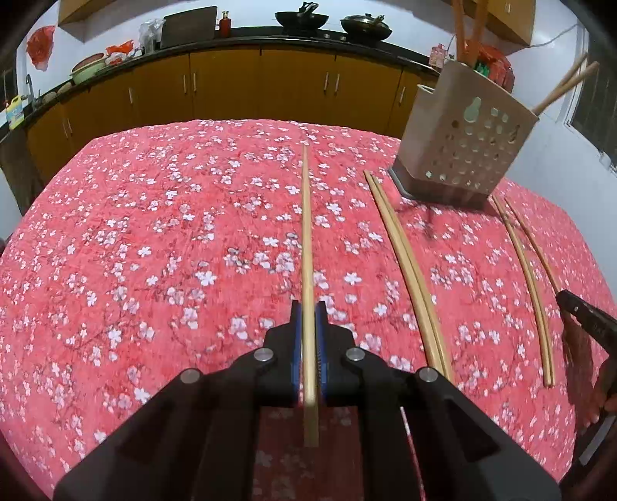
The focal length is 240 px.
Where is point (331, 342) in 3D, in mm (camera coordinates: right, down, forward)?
(10, 36, 89)

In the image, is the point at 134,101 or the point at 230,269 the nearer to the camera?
the point at 230,269

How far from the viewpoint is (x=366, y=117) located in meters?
1.17

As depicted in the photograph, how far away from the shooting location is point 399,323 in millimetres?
132

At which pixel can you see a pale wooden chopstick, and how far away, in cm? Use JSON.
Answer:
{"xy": [307, 231], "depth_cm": 15.8}

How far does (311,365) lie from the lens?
9.1 cm

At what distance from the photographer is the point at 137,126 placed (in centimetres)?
102.0

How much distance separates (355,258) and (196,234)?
0.371 feet

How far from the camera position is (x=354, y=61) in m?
0.91

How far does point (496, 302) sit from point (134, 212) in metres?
0.31

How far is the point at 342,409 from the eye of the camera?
3.85 inches

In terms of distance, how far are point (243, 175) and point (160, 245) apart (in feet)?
0.33

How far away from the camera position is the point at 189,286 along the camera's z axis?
0.13 meters

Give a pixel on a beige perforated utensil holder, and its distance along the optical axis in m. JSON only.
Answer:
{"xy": [467, 146], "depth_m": 0.166}

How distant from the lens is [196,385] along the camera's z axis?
6.0 cm

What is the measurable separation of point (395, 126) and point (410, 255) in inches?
54.10

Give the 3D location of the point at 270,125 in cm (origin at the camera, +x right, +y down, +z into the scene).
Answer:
(-4.9, -16.8, 28.2)

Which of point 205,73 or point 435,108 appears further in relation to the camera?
point 205,73

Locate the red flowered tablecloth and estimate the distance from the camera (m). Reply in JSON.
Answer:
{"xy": [154, 251], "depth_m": 0.141}

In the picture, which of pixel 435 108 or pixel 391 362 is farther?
pixel 435 108
